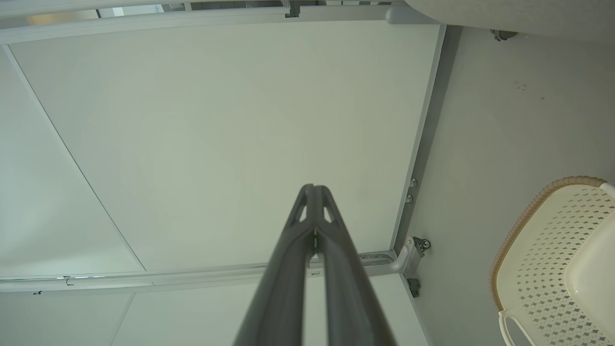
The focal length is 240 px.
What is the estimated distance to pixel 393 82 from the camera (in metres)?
0.712

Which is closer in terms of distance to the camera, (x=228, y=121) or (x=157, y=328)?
(x=228, y=121)

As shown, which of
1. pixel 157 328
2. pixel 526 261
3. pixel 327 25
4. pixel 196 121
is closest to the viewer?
pixel 526 261

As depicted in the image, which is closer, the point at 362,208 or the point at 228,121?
the point at 228,121

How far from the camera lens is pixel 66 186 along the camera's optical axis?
2.667 ft

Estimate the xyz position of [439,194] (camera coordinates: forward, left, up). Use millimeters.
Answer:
(829, -470, -80)

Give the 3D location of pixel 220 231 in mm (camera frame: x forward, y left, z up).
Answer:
(981, 360, -246)

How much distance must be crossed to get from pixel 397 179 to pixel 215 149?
672 mm

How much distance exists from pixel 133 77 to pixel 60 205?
0.625 metres

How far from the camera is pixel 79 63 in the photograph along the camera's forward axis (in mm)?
619

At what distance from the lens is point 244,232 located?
996mm

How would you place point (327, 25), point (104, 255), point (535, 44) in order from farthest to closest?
1. point (104, 255)
2. point (327, 25)
3. point (535, 44)

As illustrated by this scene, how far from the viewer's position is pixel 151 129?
732mm

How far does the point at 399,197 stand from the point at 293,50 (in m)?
0.676

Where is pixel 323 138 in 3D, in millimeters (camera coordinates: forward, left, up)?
(798, -56, 114)

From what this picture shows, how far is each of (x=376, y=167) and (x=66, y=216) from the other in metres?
1.212

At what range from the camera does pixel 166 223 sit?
0.939 meters

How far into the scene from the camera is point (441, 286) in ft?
2.799

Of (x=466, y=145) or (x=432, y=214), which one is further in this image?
(x=432, y=214)

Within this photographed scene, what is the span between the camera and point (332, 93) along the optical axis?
2.364 feet

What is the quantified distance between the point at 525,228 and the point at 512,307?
154mm

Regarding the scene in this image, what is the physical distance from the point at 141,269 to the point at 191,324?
389mm

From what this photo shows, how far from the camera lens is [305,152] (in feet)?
2.689
